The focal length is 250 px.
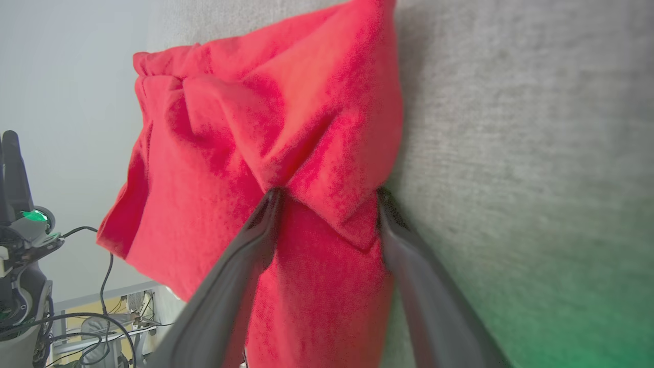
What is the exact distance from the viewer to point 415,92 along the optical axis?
8.5 centimetres

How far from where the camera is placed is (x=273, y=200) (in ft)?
0.325

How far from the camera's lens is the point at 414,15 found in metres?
0.082

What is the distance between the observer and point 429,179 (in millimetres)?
85

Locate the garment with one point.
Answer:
(265, 128)

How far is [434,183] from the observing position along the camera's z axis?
85 mm
